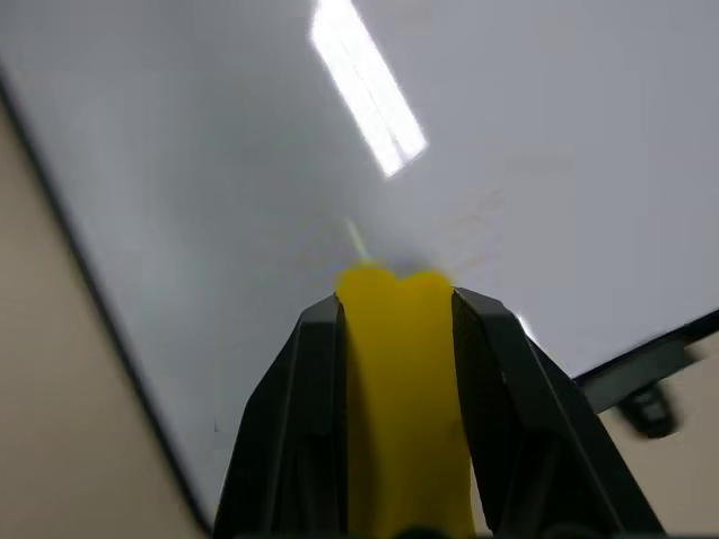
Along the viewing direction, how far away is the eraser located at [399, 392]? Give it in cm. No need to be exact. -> 9 cm.
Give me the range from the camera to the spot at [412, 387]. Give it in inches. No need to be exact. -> 3 in.
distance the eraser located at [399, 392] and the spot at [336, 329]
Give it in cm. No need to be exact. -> 2 cm.
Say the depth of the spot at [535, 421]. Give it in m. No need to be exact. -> 0.06 m.
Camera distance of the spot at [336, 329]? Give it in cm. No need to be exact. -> 8 cm.
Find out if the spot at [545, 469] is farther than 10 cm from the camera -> No.
